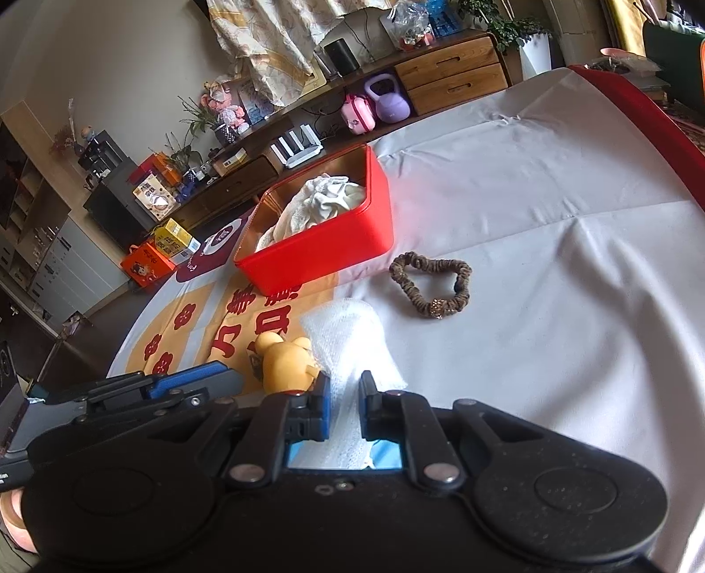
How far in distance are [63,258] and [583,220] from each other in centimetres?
393.4

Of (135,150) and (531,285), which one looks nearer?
(531,285)

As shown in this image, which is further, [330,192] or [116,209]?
[116,209]

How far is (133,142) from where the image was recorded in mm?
1944

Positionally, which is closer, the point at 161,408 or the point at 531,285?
the point at 161,408

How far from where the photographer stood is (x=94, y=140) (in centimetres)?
178.2

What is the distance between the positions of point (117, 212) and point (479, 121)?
8.381 feet

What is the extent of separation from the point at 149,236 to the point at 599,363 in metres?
2.499

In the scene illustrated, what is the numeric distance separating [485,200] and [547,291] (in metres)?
0.145

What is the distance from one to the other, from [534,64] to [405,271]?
160.9 cm

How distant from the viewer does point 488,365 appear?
213 millimetres

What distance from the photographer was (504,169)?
1.153 feet

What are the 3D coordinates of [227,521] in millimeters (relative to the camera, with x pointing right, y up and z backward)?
(-20, -37, -40)

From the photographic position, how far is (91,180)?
1.996 metres

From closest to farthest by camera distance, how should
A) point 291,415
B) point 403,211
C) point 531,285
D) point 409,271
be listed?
point 291,415, point 531,285, point 409,271, point 403,211

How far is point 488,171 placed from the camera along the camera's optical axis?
0.362 meters

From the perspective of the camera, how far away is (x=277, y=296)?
0.395m

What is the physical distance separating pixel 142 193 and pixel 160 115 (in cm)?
57.6

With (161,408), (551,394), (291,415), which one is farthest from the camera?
(551,394)

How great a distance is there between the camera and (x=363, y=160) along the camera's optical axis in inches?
17.92

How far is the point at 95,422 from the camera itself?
0.407ft

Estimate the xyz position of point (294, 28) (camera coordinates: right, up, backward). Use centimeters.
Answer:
(-29.7, 138.0, -134.0)

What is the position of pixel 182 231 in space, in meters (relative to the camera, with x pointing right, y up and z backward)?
(-1.184, 0.395, -2.079)
